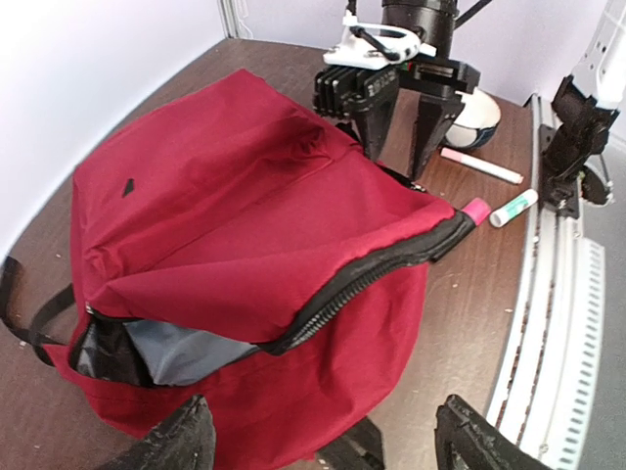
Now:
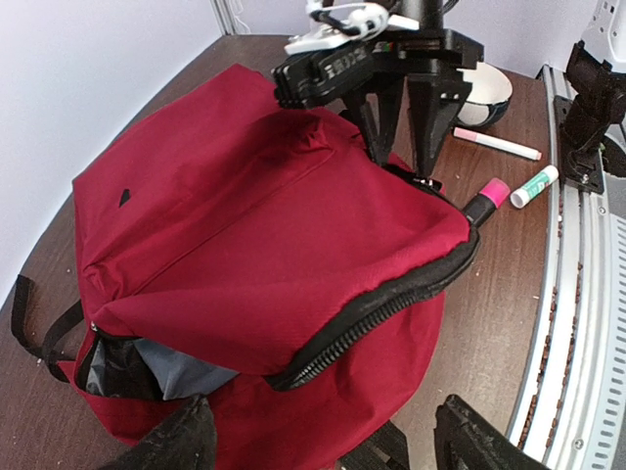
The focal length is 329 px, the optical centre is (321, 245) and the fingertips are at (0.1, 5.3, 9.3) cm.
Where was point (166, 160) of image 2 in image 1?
[171, 154]
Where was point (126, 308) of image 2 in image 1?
[130, 285]
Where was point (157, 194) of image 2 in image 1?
[164, 185]
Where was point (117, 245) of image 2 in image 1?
[120, 231]
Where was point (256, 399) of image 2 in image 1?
[242, 389]
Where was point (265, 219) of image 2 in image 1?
[264, 214]
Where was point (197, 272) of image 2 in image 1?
[198, 256]
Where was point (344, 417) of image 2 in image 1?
[324, 410]
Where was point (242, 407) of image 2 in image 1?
[227, 397]
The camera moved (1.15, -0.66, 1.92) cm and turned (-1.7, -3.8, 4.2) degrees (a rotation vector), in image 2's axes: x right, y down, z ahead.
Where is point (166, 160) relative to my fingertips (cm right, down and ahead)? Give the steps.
Match in image 1: (171, 154)
Lens distortion: large, but it mostly cancels out here
Without the rotation = (171, 154) rotated by (1.7, 3.8, -4.2) degrees = (189, 156)
Disparity in x = 189 − 166 = 23 px
Pixels from centre = 189 − 321 = -132 px
Depth = (focal length × move right − pixels from centre × move ahead) ÷ disparity = (329 × 1.15 − (-132) × 1.92) ÷ 23 = (378.35 − (-253.44)) ÷ 23 = 631.79 ÷ 23 = 27.5 cm
Right of the camera ≈ -14.3 cm
Down from the camera ≈ -7.8 cm
From the fingertips = (right, down, depth) − fingertips = (-14.3, -7.8, 27.5) − (0.1, 5.3, 9.3) = (-14.4, -13.1, 18.2) cm
Between the fingers? no
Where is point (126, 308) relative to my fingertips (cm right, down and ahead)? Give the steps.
Match in image 1: (130, 285)
Lens distortion: too large to triangulate
Depth ≈ 16.2 cm
Right of the camera ≈ -11.0 cm
Down from the camera ≈ 3.6 cm
From the fingertips = (right, down, depth) − fingertips = (-11.0, 3.6, 16.2) − (0.1, 5.3, 9.3) = (-11.1, -1.7, 6.9) cm
Between the fingers? no
